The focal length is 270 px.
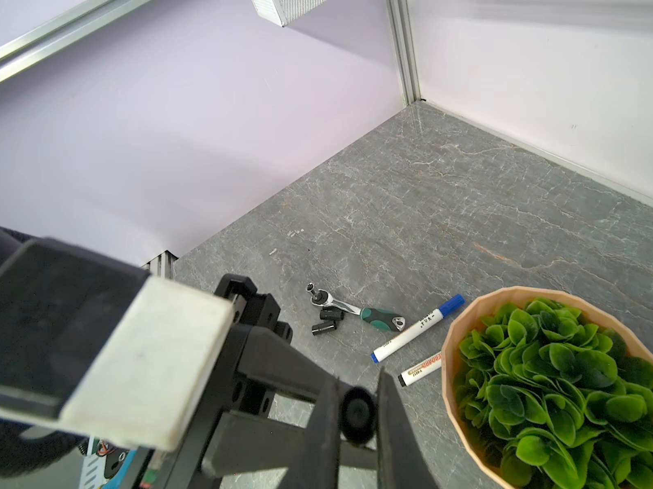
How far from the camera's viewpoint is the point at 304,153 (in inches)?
26.74

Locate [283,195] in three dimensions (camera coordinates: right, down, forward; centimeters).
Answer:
(-9.7, -11.0, 66.0)

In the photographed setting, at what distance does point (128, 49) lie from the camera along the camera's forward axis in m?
0.481

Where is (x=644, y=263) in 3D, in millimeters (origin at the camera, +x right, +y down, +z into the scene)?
(370, 21, 282)

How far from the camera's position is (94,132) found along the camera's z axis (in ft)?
1.732

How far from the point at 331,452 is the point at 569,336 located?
0.208 metres

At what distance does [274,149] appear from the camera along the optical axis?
650 mm

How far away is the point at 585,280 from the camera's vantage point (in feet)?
0.982

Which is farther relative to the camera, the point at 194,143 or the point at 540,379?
the point at 194,143

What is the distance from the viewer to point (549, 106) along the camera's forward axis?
0.395 meters

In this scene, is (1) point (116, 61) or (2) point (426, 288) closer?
(2) point (426, 288)

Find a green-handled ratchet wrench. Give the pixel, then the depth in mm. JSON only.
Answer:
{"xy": [378, 315], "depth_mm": 371}

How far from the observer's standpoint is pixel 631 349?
170 mm

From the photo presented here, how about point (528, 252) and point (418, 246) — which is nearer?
point (528, 252)

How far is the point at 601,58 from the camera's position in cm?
30.5

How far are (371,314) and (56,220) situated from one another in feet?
2.071

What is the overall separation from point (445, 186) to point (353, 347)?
30.5cm

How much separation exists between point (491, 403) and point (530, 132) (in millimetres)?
458
